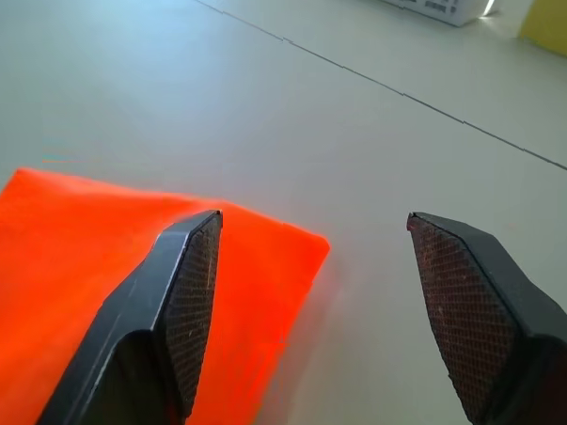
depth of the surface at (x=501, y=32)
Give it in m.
0.363

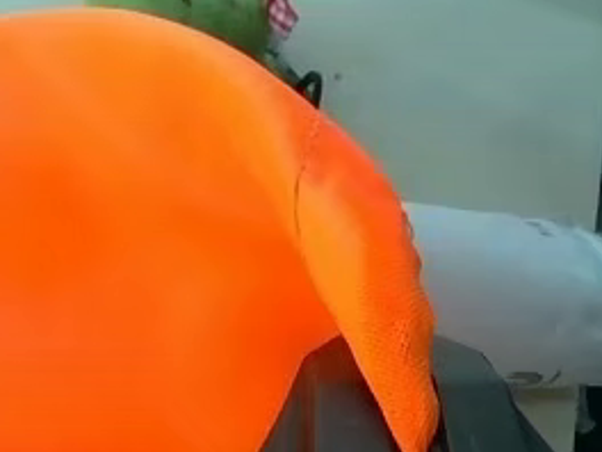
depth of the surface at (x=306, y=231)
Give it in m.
0.084

